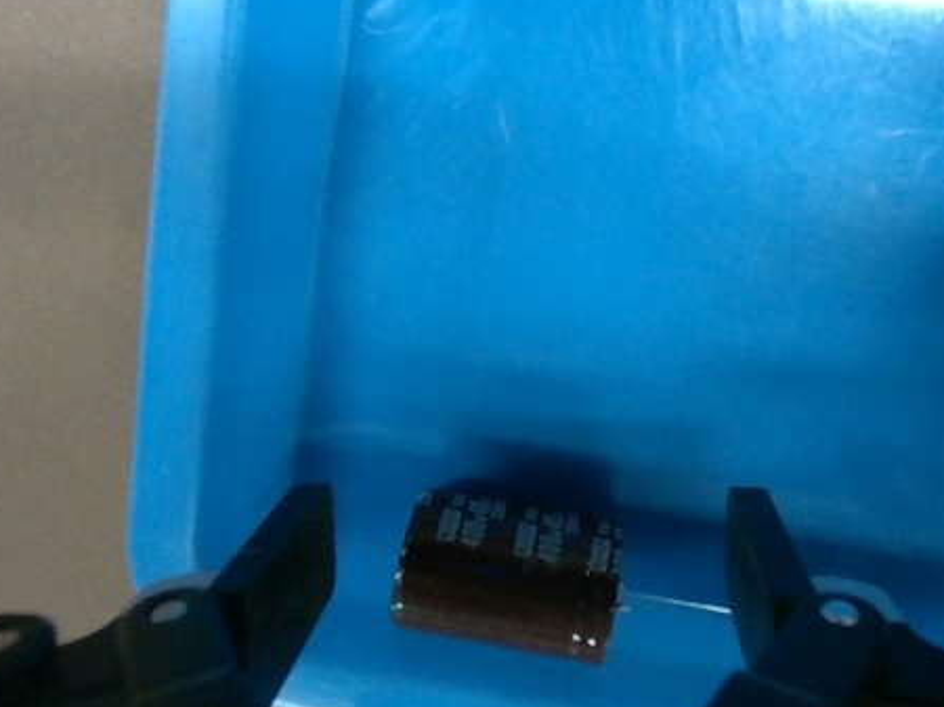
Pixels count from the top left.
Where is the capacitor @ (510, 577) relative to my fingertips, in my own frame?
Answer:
To get to the capacitor @ (510, 577): 0.4 cm left, 0.8 cm down and 0.1 cm forward.
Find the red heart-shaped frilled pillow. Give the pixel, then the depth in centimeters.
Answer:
There isn't a red heart-shaped frilled pillow in this view.
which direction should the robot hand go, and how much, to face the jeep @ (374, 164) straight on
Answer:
I can't find the jeep in this picture.
